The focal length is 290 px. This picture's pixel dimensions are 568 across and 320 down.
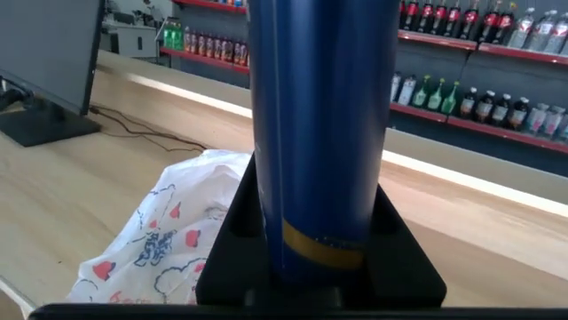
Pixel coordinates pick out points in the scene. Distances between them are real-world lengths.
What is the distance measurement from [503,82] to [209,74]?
2251mm

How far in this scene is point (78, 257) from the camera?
39.9 cm

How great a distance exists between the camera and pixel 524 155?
1851 millimetres

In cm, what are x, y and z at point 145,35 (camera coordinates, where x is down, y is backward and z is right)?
(-186.1, -425.9, -204.6)

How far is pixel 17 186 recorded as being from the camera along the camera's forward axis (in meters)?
0.508

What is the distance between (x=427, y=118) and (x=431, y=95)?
6.00 inches

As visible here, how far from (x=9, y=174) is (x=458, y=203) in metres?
0.855

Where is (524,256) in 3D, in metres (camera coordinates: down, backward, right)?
(0.180, -0.539, 0.453)

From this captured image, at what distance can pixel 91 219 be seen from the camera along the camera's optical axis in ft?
1.533

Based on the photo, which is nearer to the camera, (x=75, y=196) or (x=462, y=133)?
(x=75, y=196)

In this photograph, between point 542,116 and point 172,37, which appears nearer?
point 542,116

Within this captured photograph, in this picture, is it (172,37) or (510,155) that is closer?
(510,155)

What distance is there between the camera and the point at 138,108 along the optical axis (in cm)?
88.2

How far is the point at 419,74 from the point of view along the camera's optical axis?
205.0 centimetres

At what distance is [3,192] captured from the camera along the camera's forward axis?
19.18 inches

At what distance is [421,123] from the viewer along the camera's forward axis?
6.754 ft

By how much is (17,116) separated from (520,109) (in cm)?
232.5

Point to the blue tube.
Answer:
(321,133)
